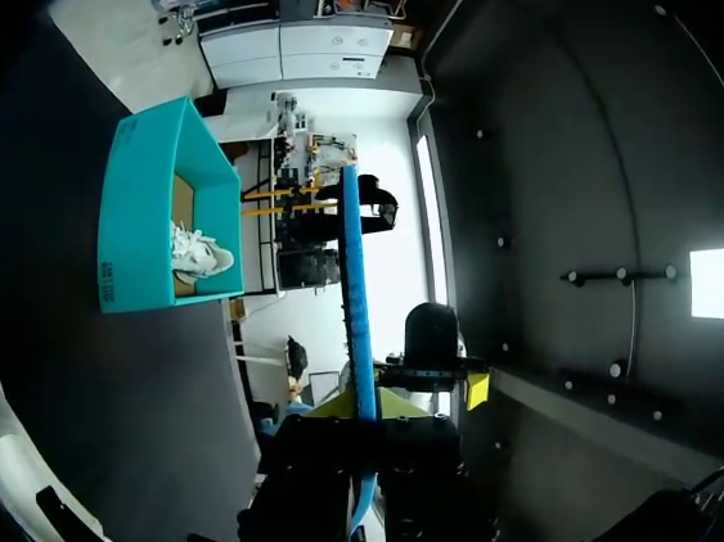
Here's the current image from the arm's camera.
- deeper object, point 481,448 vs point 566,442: Point 481,448
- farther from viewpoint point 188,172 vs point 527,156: Point 527,156
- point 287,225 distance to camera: 2.6 m
